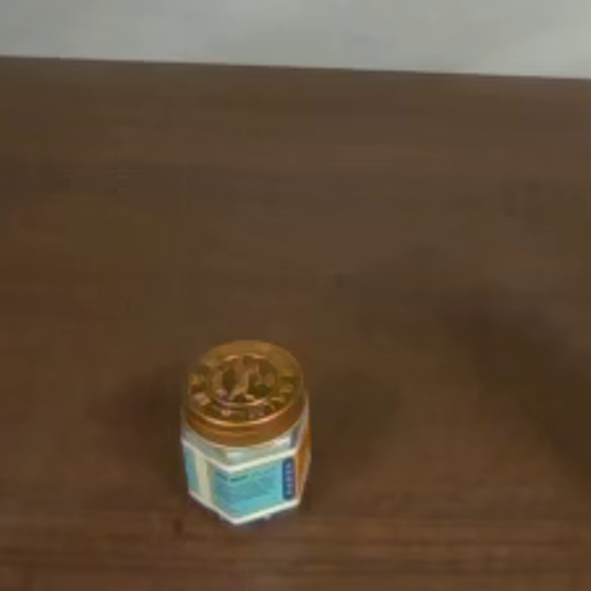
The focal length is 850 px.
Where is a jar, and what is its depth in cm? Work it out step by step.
Location: (247, 445)
Opposite edges: (239, 341), (251, 518)
Apparent size = sqrt((251 - 239)**2 + (518 - 341)**2) = 177 px
True size ~ 5.9 cm
Distance from the camera = focal length * true size / apparent size = 850 * 5.9 / 177 = 28.3 cm
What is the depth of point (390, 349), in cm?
37.0
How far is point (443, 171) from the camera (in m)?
0.507
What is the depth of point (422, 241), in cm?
44.2
